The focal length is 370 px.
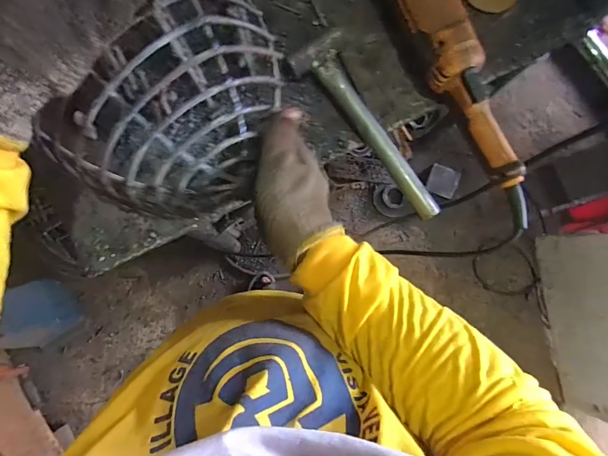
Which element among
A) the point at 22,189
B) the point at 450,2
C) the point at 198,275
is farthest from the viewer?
the point at 198,275

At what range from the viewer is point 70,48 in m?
0.224

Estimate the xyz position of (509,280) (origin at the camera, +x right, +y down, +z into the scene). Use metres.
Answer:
(0.740, 0.188, 1.319)

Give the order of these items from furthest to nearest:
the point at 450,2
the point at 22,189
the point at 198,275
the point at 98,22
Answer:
1. the point at 198,275
2. the point at 450,2
3. the point at 22,189
4. the point at 98,22

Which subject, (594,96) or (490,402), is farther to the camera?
(594,96)

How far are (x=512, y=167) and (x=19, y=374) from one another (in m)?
1.418

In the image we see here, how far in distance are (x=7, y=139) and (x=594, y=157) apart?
5.068 ft

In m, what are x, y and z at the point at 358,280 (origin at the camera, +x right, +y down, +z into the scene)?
(0.045, 0.042, 0.298)

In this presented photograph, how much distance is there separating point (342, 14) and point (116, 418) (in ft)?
1.567

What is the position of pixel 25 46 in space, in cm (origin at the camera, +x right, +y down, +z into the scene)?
(-15.9, -10.3, 20.9)

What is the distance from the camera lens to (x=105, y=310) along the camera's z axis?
4.150 ft

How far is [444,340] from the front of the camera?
0.287 m

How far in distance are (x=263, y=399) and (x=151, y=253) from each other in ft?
4.159

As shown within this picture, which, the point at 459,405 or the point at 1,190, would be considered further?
the point at 459,405

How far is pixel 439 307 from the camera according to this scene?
1.015ft

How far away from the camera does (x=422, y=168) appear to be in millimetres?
1348

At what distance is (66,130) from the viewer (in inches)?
16.30

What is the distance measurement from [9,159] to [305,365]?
253 mm

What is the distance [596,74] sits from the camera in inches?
49.53

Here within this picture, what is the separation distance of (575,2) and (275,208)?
18.32 inches

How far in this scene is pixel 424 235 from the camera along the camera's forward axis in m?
1.335

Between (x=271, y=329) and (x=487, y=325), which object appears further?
(x=487, y=325)

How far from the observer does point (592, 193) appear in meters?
1.262
